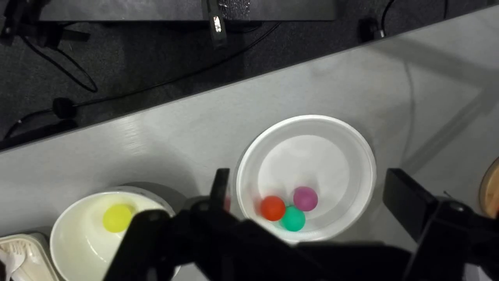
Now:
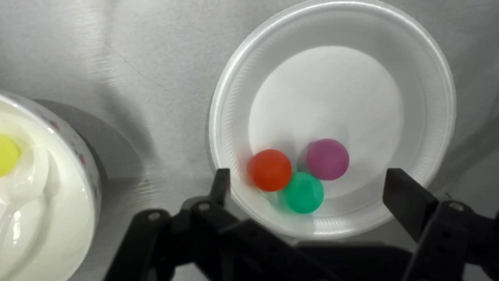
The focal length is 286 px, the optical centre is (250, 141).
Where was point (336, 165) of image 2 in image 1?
[310, 201]
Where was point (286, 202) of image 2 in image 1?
[284, 225]
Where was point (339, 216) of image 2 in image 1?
[316, 230]
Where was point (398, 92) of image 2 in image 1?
[343, 155]
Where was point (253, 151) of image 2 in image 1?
[262, 197]
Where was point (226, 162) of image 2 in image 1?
[248, 206]
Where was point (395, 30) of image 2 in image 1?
[335, 127]
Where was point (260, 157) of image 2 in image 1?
[266, 200]
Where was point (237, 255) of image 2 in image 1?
on the gripper
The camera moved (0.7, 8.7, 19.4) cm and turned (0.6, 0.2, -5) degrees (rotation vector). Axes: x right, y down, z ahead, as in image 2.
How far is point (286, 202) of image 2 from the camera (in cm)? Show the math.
Match in image 1: (284, 225)
Lens distortion: small
Corrected for the turn = (284, 225) rotated by (-0.6, -0.2, 5) degrees = (275, 231)
Shift in y = 231 - 202 = 29 px
Pixels from centre = 231 - 141 = 90 px
Depth = (focal length * move down - pixels from centre * move ahead) / shift = (286 * 8.7 - 90 * 19.4) / 29 = (2488.2 - 1746) / 29 = 742.2 / 29 = 25.6 cm
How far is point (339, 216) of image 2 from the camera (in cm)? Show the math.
Match in image 1: (316, 230)
Lens distortion: small
Corrected for the turn = (316, 230) rotated by (-0.6, -0.2, 5) degrees = (307, 239)
Shift in x = 307 - 339 = -32 px
Pixels from centre = 307 - 250 = 57 px
Depth = (focal length * move right - pixels from centre * move ahead) / shift = (286 * 0.7 - 57 * 19.4) / (-32) = (200.2 - 1105.8) / (-32) = -905.6 / (-32) = 28.3 cm
